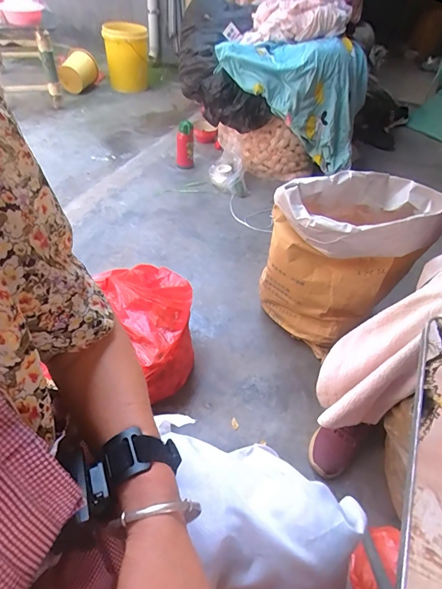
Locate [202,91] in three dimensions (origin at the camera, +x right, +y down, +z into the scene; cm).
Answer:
(-7.3, -77.7, 139.4)

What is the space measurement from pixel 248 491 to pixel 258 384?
0.603 metres

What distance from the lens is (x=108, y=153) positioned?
1.748 m

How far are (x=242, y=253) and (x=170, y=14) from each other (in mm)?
1648

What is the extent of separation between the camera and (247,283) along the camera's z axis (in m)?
1.193

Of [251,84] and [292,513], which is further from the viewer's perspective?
[251,84]

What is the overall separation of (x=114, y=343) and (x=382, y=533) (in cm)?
63.3

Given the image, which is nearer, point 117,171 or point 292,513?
point 292,513

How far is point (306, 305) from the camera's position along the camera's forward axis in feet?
3.072

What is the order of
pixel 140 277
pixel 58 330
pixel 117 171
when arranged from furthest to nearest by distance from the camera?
pixel 117 171 → pixel 140 277 → pixel 58 330

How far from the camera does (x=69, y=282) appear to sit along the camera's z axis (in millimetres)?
279

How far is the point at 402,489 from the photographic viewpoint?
70.2 cm

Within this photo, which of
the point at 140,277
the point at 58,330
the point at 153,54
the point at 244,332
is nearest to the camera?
the point at 58,330

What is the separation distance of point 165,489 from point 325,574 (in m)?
0.194

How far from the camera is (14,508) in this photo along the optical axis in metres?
0.189

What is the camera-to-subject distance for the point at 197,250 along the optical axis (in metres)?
1.292

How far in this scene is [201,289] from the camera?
117.0 cm

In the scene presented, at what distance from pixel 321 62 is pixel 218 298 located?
0.854 meters

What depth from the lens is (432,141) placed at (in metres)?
1.944

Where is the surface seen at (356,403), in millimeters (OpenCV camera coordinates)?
(265, 214, 705)

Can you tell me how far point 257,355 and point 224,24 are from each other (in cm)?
125.3

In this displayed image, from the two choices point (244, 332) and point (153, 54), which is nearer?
point (244, 332)

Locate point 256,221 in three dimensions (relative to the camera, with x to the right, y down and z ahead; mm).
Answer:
(138, -285, 1425)
